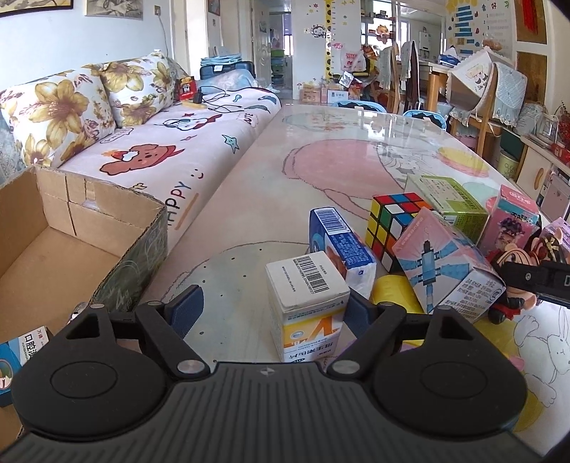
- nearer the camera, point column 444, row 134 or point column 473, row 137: point column 444, row 134
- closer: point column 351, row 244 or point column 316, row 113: point column 351, row 244
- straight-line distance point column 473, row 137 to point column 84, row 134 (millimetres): 2516
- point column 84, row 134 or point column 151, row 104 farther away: point column 151, row 104
